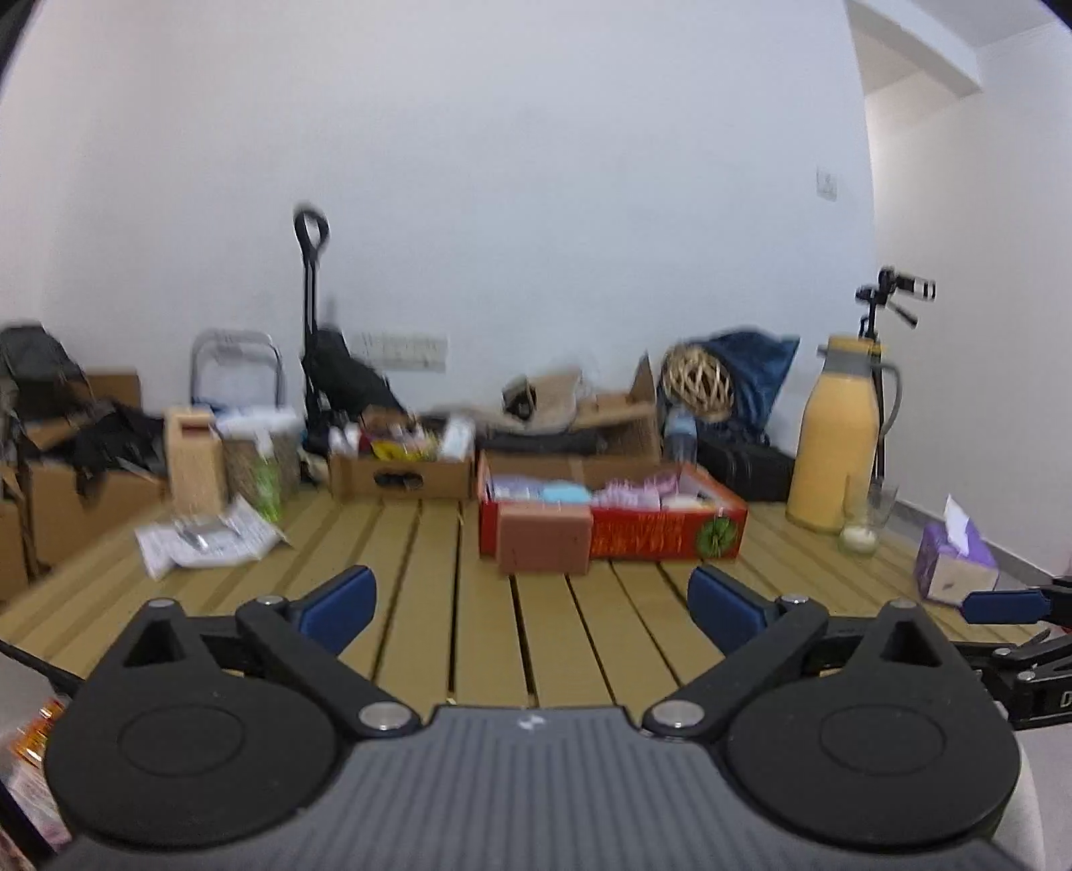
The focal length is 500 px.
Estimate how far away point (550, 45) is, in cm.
108.9
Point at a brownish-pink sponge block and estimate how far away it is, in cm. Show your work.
Position in the image: (545, 537)
Edge pixels: (496, 538), (591, 540)
Span in the image = √((591 − 496)² + (540 − 538)²) = 95 px
True span ≈ 10.0 cm
Depth = focal length × true span ÷ span in the image = 500 × 10.0 ÷ 95 = 52.6 cm
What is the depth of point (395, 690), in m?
0.320
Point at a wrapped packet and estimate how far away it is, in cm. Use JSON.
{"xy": [202, 545], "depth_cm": 48.3}
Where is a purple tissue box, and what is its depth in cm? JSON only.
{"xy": [955, 567], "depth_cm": 41.9}
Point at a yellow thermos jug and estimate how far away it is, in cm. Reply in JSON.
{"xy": [838, 443], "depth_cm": 66.0}
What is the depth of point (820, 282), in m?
1.326
